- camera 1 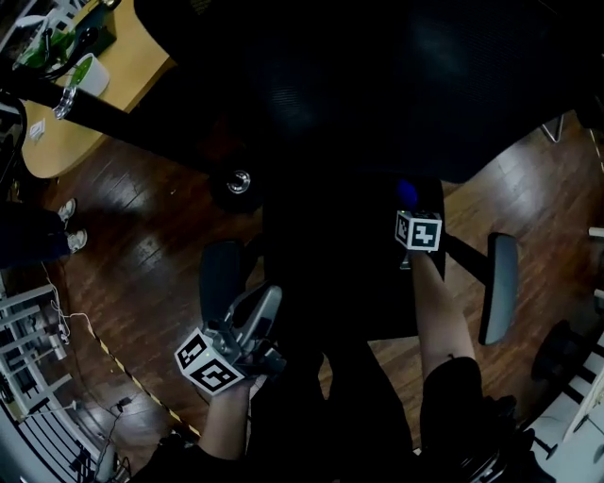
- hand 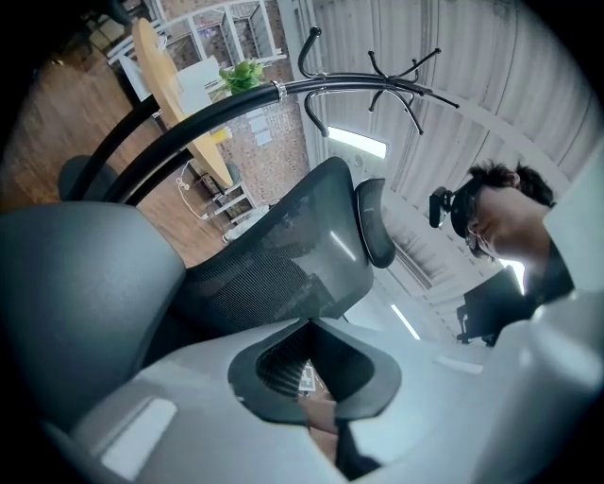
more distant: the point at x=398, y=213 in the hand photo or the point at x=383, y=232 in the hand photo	The point at x=398, y=213 in the hand photo
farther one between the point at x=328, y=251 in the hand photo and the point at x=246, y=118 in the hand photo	The point at x=246, y=118 in the hand photo
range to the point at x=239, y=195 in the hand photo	2.85 m
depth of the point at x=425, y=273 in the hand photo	2.37 m
